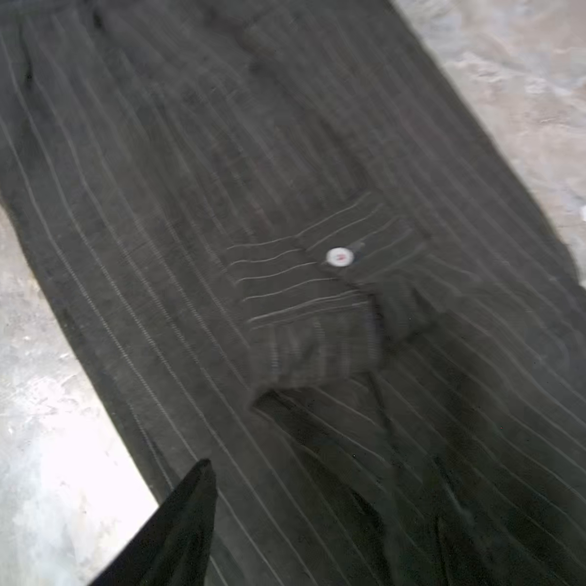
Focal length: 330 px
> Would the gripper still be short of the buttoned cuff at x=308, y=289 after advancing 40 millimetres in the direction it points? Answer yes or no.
Yes
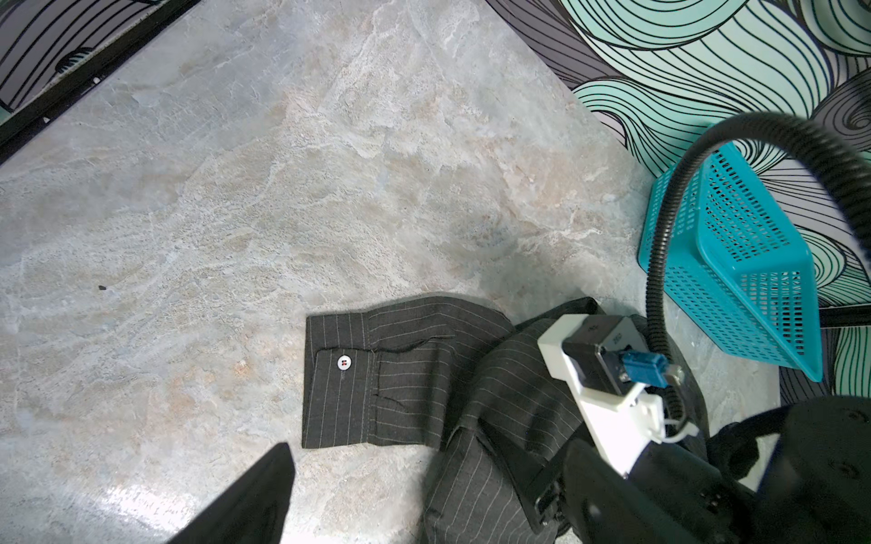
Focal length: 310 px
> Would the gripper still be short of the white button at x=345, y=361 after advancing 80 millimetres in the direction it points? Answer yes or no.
Yes
